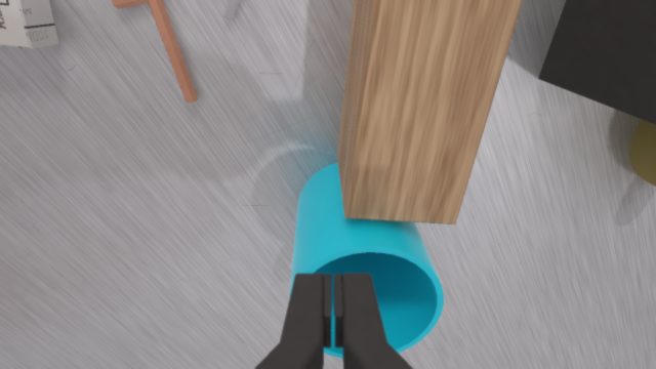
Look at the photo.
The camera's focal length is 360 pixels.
Does the block near <418, 104> lie left or right of the jaws? Reply in plain English.
Right, I think.

Is the closest approach of the TCP's axis to the mug near <391, 274> within 40 millimetres? Write 1 for yes and 0 for no.
0

By how much should the gripper move forward to bring its tips level with the hex key? Reply in plain English.
The hex key: 109 millimetres.

Is the spot at <409, 121> less than 200 millimetres from the gripper's fingertips? Write 1 for yes and 0 for no.
1

Where along the depth axis is the block near <418, 104>, counting from the camera? Reply in plain English.
The block near <418, 104> sits about 139 millimetres away.

Which way and how far, horizontally and vertically, to line the fingers up with the hex key? Reply in plain English.
Approximately 86 millimetres to the left and 65 millimetres up.

Is the target, the spot at <611, 322>, left or right of where the fingers are? Reply in plain English.
Easy: right.

Do the fingers need to come up or go down in the wrist cam's view to aim at the block near <418, 104>? Reply in plain English.
Move up in the image.

